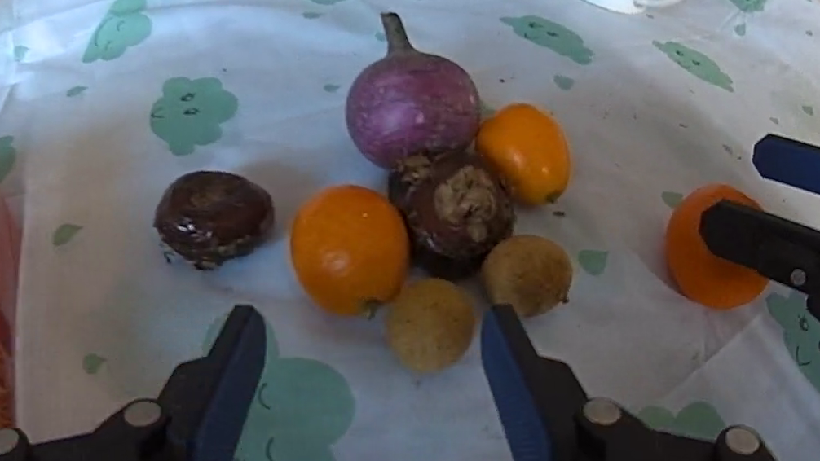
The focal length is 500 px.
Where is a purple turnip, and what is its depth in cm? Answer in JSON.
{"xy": [410, 102], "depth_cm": 17.1}
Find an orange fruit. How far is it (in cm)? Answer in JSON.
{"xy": [346, 238], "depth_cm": 14.0}
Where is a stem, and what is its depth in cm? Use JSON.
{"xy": [396, 43], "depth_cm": 18.9}
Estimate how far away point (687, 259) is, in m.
0.15
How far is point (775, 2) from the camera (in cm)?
31.3
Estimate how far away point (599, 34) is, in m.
0.31
